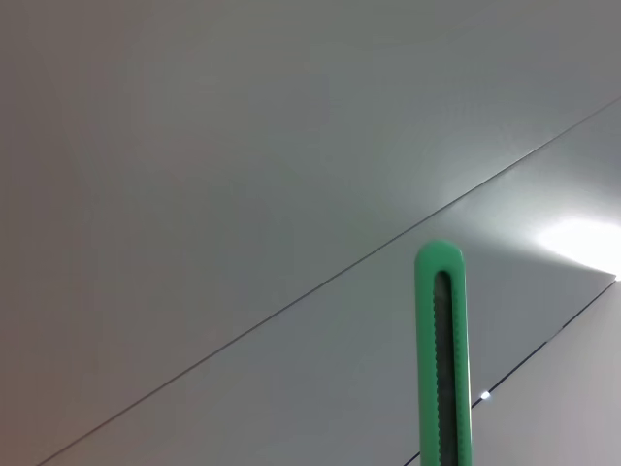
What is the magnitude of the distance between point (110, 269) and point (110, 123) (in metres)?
0.105

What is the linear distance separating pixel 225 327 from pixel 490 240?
0.365m

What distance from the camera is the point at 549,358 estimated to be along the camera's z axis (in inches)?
34.49

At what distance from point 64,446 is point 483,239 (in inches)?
19.49

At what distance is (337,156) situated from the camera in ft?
1.672

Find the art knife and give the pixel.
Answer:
[443, 360]

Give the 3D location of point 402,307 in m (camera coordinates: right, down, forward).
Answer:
(0.111, 0.081, 0.668)

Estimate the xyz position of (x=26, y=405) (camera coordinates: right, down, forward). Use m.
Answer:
(-0.197, 0.121, 0.424)

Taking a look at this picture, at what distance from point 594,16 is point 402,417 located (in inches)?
20.82

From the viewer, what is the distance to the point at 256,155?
0.457 metres

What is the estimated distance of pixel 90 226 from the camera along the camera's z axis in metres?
0.398

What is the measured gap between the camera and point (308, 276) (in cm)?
55.1

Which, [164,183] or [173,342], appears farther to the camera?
[173,342]

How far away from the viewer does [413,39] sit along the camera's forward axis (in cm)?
50.0

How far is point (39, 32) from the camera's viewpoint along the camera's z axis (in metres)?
0.331

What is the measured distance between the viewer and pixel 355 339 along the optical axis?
2.101 ft

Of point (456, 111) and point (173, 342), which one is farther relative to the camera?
point (456, 111)

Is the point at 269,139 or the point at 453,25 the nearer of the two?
the point at 269,139
